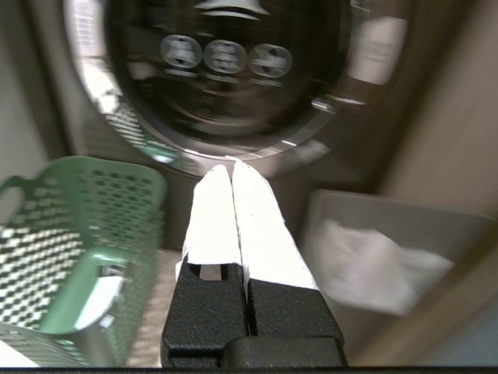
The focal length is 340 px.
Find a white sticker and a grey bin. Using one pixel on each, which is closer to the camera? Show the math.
White sticker: at (382, 31), depth ~ 50.6 cm
Grey bin: at (442, 230), depth ~ 70.1 cm
Depths: 50.6 < 70.1
Closer to the camera: white sticker
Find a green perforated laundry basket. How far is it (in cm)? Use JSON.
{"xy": [50, 281], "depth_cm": 78.6}
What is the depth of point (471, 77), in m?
0.52
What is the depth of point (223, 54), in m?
0.56
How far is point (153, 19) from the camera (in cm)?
53.4
